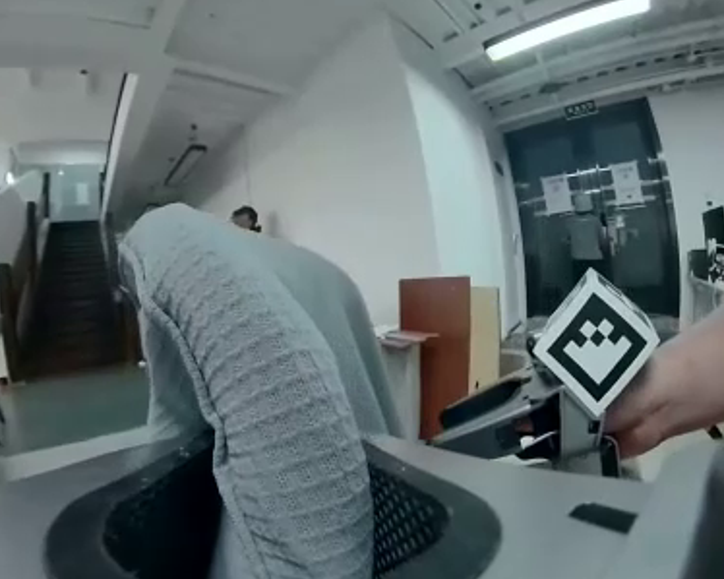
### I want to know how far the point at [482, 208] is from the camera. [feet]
8.1 feet

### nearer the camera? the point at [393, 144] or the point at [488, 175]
The point at [393, 144]

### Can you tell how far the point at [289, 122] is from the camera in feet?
7.9 feet

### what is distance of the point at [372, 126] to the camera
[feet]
6.3 feet

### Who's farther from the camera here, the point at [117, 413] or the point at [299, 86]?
The point at [299, 86]

